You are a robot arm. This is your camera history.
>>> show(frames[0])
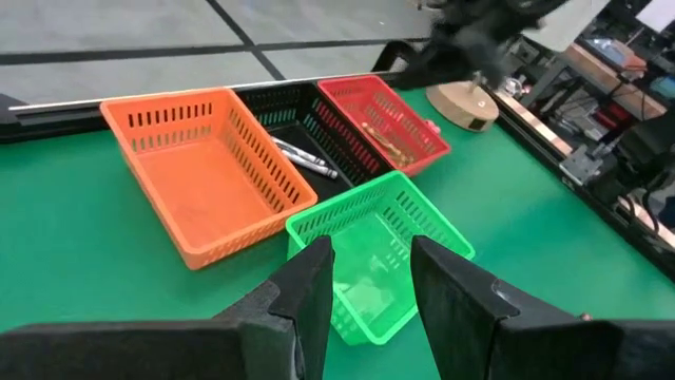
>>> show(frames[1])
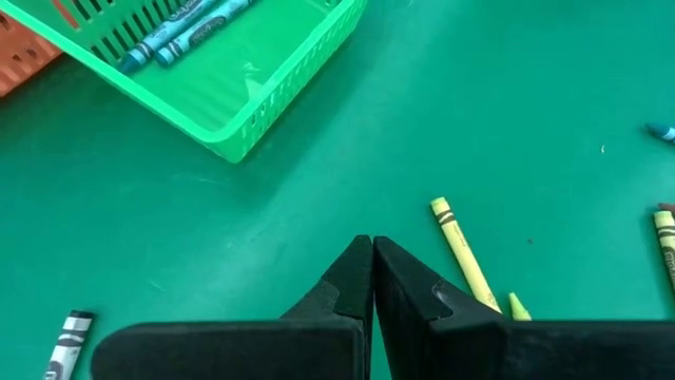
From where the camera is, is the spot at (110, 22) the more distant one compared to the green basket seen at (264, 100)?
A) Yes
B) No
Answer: A) Yes
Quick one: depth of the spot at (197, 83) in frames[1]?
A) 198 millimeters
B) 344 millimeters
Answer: A) 198 millimeters
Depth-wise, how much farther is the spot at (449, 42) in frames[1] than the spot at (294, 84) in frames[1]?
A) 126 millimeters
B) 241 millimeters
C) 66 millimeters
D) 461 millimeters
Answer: C) 66 millimeters
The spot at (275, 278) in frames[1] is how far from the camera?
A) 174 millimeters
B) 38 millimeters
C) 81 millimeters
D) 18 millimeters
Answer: A) 174 millimeters
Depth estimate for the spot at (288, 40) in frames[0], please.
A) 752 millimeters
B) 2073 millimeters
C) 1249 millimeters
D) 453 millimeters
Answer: B) 2073 millimeters
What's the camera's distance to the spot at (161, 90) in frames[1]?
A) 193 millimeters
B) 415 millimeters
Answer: A) 193 millimeters
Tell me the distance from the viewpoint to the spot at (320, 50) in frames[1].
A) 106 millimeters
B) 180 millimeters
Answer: B) 180 millimeters
